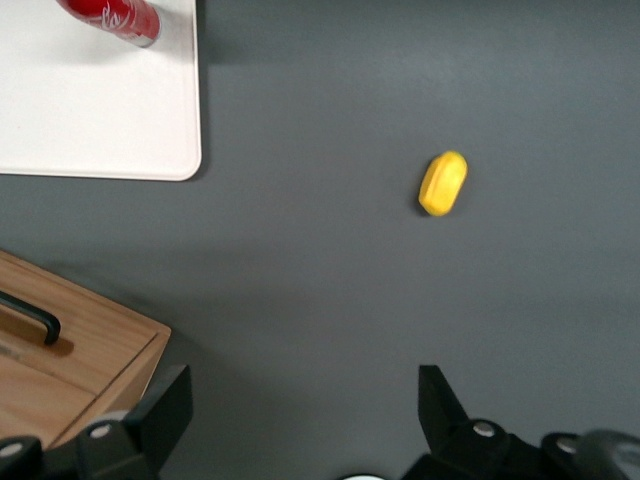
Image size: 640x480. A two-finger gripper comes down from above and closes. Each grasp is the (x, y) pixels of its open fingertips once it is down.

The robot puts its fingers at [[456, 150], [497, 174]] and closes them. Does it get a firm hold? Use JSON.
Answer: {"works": false, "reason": "finger_hits_object"}

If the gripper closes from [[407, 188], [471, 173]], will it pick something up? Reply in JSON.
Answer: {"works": true}

